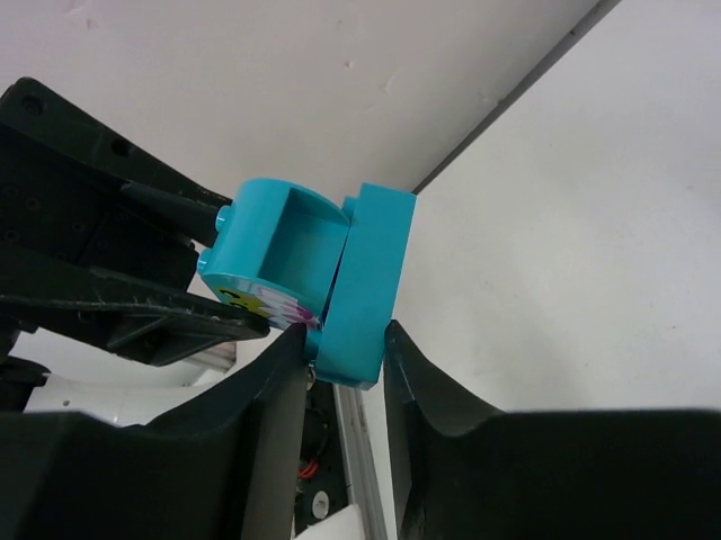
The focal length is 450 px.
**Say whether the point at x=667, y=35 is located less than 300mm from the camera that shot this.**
no

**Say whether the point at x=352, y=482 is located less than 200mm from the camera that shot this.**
no

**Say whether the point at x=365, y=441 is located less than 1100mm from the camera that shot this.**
yes

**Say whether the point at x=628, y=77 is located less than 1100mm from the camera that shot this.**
yes

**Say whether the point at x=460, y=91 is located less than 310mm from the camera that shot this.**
no

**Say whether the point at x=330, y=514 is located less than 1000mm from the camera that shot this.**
yes

